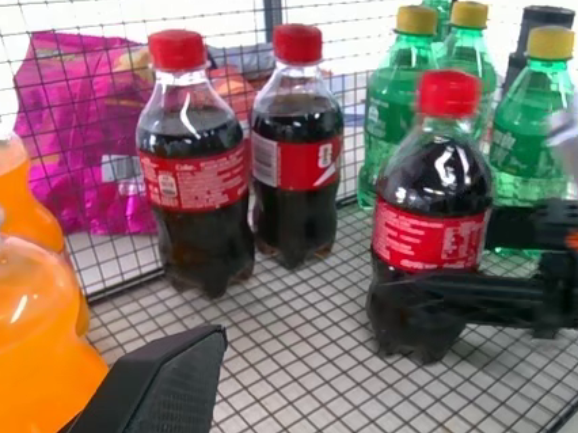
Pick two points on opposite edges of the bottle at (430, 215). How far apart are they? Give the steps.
Real span ≈ 14.7 cm
Endpoints: (404, 350), (458, 72)
Span in pixels = √((458 − 404)² + (350 − 72)²) = 283 px
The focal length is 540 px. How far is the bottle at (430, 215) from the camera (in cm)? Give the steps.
Distance from the camera = focal length × real span / span in pixels = 540 × 14.7 / 283 = 28.0 cm
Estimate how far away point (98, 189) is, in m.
0.402
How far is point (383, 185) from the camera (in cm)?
27.3
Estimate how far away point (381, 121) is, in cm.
40.1
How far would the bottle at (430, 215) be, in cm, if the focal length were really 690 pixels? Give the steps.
Distance from the camera = focal length × real span / span in pixels = 690 × 14.7 / 283 = 35.8 cm
